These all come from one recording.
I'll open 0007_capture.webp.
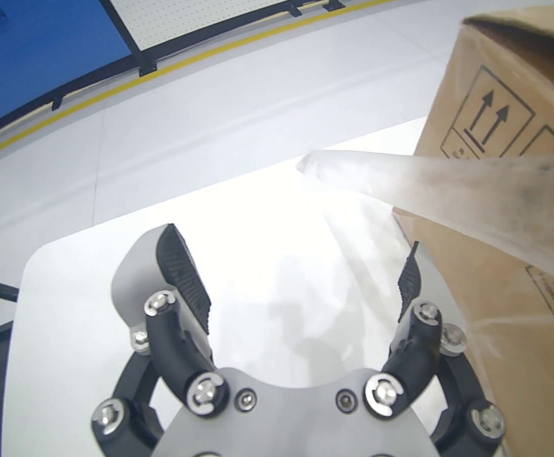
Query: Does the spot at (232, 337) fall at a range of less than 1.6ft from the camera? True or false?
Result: True.
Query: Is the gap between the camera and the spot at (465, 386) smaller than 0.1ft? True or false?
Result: False.
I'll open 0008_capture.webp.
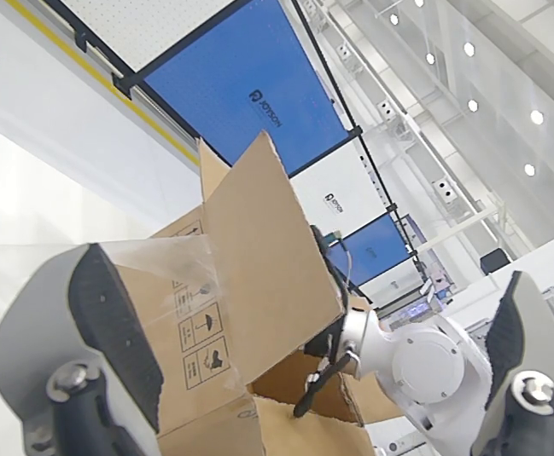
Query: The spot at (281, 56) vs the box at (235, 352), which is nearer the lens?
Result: The box at (235, 352) is closest.
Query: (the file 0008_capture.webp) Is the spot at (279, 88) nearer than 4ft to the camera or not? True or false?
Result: False.
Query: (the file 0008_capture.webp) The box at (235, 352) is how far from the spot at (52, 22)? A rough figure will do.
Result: approx 8ft
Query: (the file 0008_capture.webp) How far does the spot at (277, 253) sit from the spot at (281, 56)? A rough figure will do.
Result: roughly 9ft
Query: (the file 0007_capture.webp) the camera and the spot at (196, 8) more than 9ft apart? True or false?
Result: False.
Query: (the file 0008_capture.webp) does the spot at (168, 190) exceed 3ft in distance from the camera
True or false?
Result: True.
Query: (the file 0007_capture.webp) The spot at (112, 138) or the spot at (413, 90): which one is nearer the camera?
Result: Closer: the spot at (413, 90)
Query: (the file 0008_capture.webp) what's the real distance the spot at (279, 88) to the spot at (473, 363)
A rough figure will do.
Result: Straight line: 9ft.
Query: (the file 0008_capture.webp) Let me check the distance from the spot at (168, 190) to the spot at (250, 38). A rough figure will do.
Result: My estimate is 4ft.
